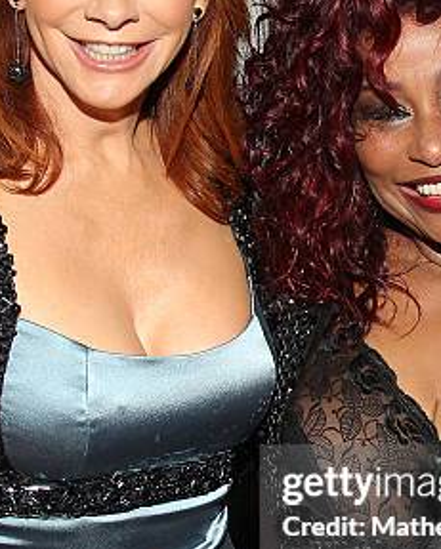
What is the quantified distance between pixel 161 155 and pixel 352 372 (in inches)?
13.8

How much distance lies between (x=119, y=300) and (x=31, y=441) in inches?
7.4

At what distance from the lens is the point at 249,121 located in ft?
6.00

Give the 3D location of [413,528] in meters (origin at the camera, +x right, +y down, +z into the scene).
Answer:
(0.21, 0.27, 1.60)

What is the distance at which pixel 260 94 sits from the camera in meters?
1.80

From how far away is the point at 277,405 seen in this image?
1.73m

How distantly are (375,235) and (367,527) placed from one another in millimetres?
362

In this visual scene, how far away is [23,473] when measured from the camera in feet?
5.13

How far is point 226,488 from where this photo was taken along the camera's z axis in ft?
5.72

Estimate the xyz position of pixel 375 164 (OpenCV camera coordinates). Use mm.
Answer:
(171, -121, 1654)

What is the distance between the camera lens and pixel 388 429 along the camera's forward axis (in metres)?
1.63

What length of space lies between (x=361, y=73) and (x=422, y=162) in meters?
0.12

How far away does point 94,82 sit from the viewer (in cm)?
156

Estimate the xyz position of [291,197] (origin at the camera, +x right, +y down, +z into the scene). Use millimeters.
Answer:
(83, -91, 1756)

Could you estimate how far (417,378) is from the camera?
166 cm

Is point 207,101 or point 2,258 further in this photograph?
point 207,101

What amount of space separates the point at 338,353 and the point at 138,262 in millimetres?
249

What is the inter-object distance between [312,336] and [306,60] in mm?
316

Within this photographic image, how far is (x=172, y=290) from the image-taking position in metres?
1.68
